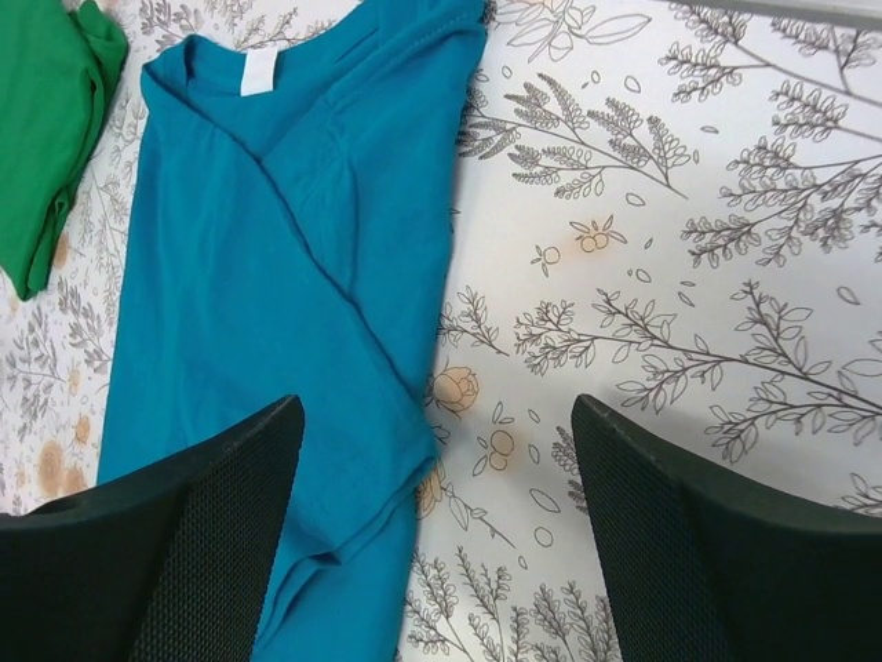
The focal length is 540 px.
With respect to the small white label, is the bright green cotton t-shirt @ (62, 58) on the right or the left as seen in the photo?
(a) left
(b) right
a
Relative to the bright green cotton t-shirt @ (62, 58), is the teal-blue t-shirt @ (285, 262) closer to or farther from the camera?
(a) farther
(b) closer
b
Hey, the gripper's getting a bit close to the teal-blue t-shirt @ (285, 262) — which way should it scoot sideways to back off?
(a) left
(b) right
b
To put the bright green cotton t-shirt @ (62, 58) at the teal-blue t-shirt @ (285, 262), which way in the frame must it move? Pick up or down.
(a) down
(b) up
a
Which vertical direction in the frame gets the small white label over to the teal-blue t-shirt @ (285, 262)?
(a) up
(b) down
b
